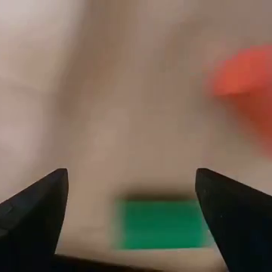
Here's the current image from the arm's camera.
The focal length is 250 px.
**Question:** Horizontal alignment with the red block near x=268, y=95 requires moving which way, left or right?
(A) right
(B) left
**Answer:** (A) right

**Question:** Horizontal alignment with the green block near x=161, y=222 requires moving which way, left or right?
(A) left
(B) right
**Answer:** (B) right

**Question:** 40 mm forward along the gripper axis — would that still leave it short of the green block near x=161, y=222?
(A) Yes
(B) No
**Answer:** (B) No

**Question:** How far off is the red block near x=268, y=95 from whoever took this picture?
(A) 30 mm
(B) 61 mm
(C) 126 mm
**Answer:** (C) 126 mm

